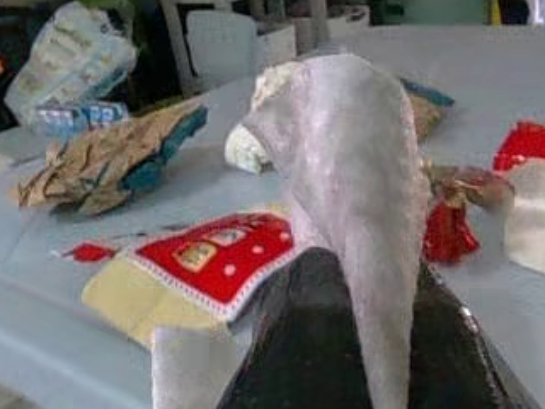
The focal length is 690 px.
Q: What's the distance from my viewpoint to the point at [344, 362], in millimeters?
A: Maybe 64 mm.
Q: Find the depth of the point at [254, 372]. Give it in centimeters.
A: The depth is 6.5 cm.
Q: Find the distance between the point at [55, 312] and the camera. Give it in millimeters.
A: 368 mm or so.
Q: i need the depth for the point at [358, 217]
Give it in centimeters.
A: Its depth is about 7.7 cm.
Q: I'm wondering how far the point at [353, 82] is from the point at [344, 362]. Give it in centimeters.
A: Just about 4.6 cm.
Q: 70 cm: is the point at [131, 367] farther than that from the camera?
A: No.
